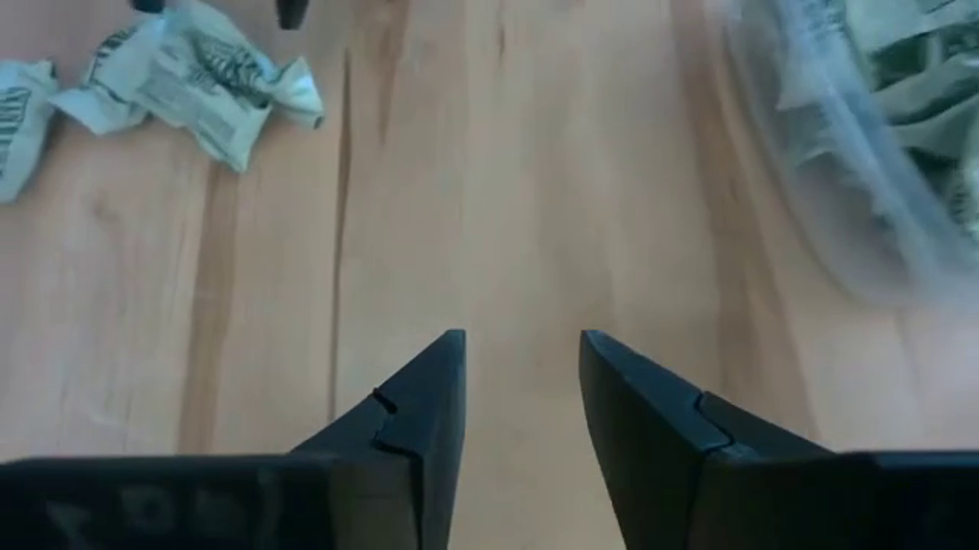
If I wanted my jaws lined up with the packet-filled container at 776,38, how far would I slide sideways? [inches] right by 3.1
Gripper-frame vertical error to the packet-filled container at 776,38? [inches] up by 2.8
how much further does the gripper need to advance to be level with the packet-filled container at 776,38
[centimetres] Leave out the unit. 7.1
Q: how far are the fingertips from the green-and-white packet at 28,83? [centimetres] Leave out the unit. 18.7
